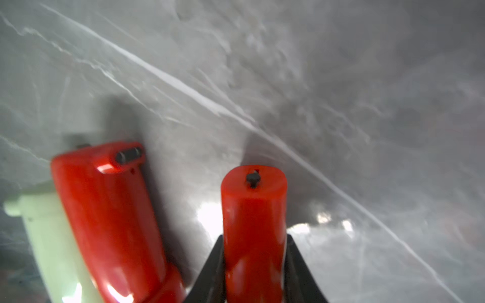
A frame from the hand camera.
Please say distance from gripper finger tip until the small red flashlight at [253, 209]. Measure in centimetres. 4.1 cm
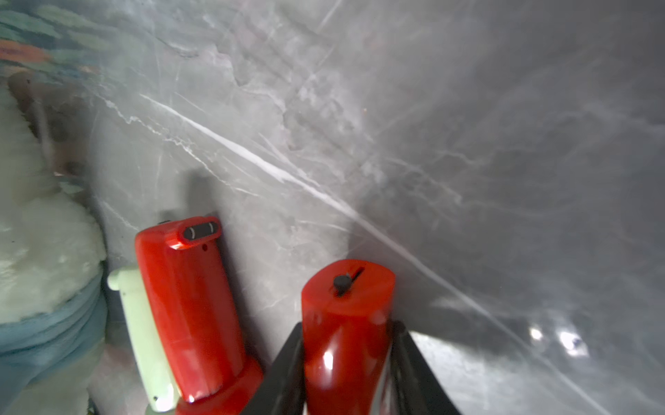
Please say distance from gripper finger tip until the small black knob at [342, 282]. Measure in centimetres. 3.1 cm
